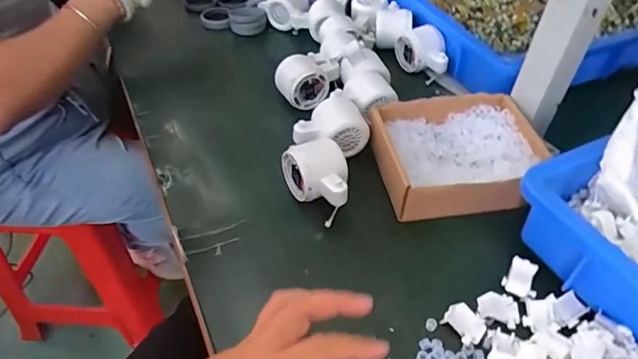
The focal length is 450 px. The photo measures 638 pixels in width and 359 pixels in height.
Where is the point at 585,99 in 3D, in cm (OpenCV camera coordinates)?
(39.1, -11.7, 66.6)

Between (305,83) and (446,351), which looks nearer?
(446,351)

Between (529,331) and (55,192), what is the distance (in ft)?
2.25

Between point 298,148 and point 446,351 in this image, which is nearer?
point 446,351

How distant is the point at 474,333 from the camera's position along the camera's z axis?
1.254 feet

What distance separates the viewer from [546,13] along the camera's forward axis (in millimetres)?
456

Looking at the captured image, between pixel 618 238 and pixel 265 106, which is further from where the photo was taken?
pixel 265 106

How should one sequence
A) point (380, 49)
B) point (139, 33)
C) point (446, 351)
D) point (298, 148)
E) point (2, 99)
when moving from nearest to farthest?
point (446, 351), point (298, 148), point (2, 99), point (380, 49), point (139, 33)

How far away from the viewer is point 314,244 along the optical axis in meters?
0.46

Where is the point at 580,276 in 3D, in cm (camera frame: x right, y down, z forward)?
(22.2, 8.2, 38.5)

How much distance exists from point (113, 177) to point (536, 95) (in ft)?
1.96

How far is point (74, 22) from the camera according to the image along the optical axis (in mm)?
561

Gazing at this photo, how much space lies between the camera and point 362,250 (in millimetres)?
467

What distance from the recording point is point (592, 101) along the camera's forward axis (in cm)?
66.4

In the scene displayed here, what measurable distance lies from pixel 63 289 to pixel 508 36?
1192 millimetres

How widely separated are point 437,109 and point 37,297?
3.734ft

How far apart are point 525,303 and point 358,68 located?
1.095 feet

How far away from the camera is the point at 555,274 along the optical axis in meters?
0.41

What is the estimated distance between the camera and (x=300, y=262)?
1.475ft

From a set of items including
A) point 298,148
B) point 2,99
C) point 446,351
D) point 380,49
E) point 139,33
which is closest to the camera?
point 446,351

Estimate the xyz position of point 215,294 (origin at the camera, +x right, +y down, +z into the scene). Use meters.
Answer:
(-0.097, 0.108, 0.425)

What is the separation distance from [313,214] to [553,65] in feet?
0.96

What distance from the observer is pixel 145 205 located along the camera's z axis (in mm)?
747
